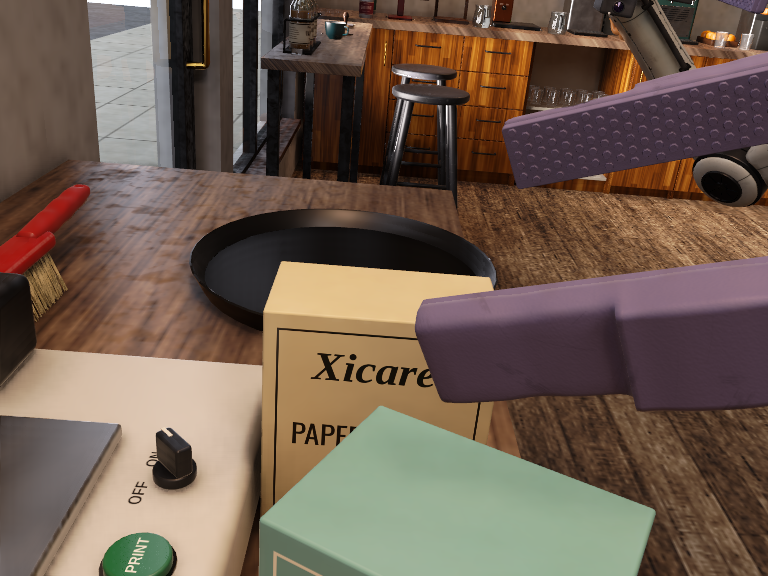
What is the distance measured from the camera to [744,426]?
7.433 feet

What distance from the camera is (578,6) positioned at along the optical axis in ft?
14.451

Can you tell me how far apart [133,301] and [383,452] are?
0.530 m

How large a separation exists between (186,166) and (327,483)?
82.23 inches

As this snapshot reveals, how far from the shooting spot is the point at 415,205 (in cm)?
109.2

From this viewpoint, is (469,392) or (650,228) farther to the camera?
(650,228)

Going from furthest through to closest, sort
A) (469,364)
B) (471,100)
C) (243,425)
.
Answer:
1. (471,100)
2. (243,425)
3. (469,364)

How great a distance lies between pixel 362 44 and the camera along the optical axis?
2963 millimetres

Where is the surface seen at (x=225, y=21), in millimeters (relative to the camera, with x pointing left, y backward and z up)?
(484, -2228, 814)

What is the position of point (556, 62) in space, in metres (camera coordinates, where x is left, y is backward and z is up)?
(-1.126, -4.767, 1.473)

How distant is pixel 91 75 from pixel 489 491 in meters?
1.193

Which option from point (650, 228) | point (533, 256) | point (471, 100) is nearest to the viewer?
point (533, 256)

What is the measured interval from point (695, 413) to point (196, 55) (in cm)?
189.9

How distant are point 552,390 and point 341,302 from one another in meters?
0.251

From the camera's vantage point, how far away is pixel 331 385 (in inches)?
15.93

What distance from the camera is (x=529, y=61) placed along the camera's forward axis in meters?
4.203

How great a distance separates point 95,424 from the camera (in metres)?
0.432

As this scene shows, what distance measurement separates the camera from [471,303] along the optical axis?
6.28 inches

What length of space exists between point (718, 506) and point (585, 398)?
0.534 meters

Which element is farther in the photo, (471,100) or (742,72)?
(471,100)

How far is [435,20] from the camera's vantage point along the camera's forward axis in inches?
170.91

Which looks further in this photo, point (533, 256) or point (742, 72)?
point (533, 256)

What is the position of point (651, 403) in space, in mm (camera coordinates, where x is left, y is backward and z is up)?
(-54, -147, -23)
